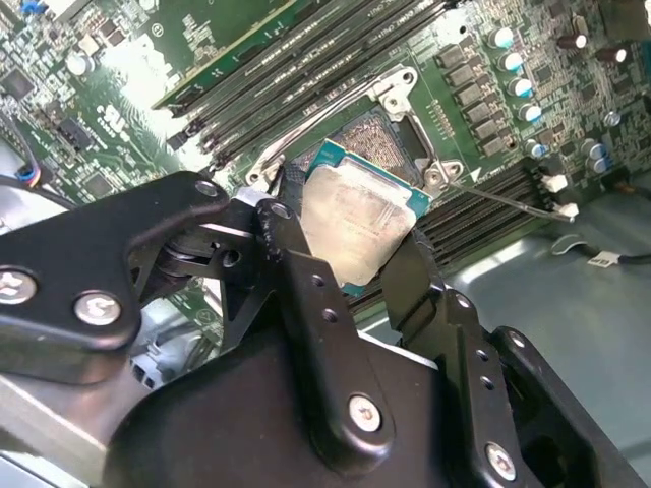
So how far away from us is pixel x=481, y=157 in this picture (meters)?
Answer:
0.218
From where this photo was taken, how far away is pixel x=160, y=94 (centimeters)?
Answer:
19.9
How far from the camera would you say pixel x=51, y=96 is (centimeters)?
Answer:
19.7
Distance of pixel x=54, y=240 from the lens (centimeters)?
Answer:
6.6
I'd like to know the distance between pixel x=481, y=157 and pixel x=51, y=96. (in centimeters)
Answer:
22.3
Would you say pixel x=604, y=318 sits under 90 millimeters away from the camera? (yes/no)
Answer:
no
